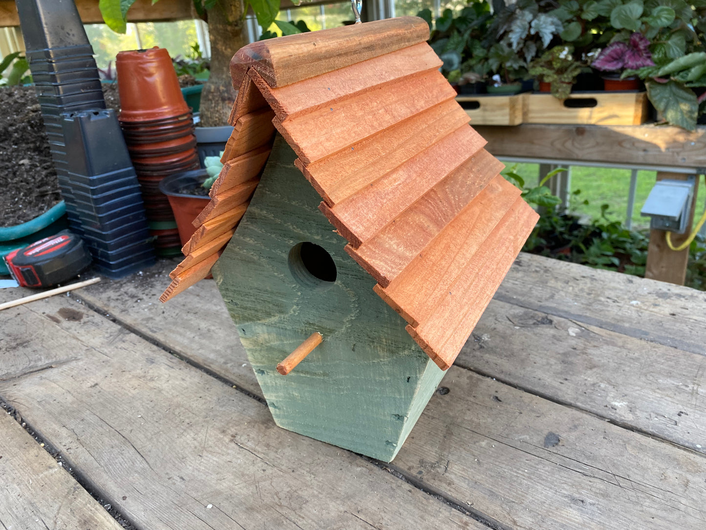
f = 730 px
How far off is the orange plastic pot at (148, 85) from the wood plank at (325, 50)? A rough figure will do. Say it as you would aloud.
Four hundred twenty-six millimetres
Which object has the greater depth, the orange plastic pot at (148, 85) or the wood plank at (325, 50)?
The orange plastic pot
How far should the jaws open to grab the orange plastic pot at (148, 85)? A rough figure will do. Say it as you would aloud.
Eighty-one millimetres
